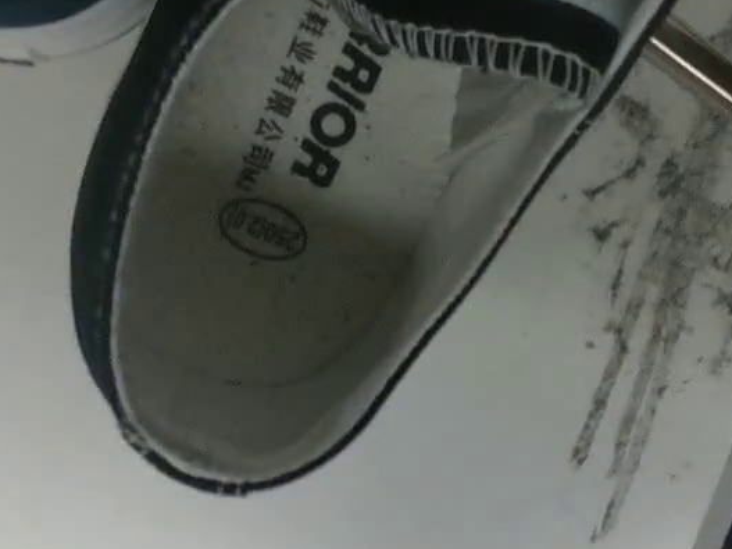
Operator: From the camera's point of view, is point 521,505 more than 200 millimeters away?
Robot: yes
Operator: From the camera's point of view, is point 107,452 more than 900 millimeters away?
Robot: no
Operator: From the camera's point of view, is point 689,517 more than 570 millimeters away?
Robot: no
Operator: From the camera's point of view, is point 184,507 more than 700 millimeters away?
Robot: no
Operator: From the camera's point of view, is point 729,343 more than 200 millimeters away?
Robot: yes
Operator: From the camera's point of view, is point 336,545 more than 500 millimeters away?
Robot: no
